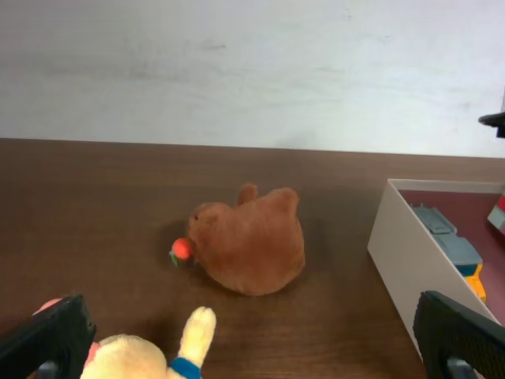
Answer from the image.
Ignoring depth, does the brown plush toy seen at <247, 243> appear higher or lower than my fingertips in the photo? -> higher
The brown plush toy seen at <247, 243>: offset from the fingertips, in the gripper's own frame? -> 0.7 centimeters left / 10.0 centimeters down / 17.6 centimeters forward
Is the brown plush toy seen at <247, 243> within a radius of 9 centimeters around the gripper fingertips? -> no
